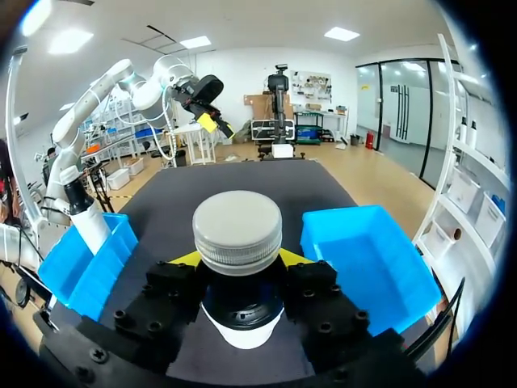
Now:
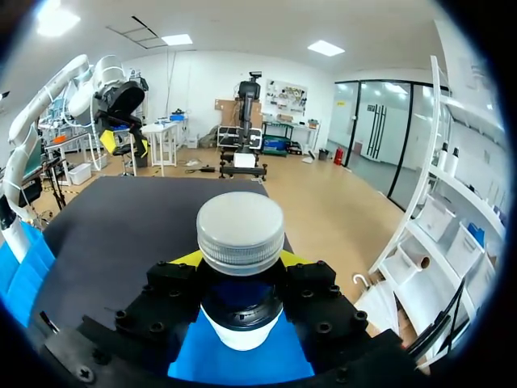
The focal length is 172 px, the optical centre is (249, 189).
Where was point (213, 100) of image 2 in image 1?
[242, 96]
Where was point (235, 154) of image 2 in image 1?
[273, 146]
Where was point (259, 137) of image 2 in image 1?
[292, 127]
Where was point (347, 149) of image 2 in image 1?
[377, 133]
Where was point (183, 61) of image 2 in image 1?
[205, 62]
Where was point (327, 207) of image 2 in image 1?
[365, 190]
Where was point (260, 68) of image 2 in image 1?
[284, 60]
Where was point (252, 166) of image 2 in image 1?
[291, 155]
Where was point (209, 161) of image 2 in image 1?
[247, 155]
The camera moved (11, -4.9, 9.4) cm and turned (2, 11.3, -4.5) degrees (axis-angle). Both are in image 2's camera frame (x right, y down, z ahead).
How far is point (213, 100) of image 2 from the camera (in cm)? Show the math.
In image 1: (242, 96)
Lens distortion: too large to triangulate
Estimated depth: about 366.1 cm
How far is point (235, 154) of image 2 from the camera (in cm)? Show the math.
In image 1: (273, 146)
Lens distortion: small
Without the rotation = (273, 146) rotated by (-2, -11.3, 4.5) degrees = (242, 153)
Parallax in x = 242 - 235 = 7 px, too small to triangulate
Estimated depth: about 239.1 cm
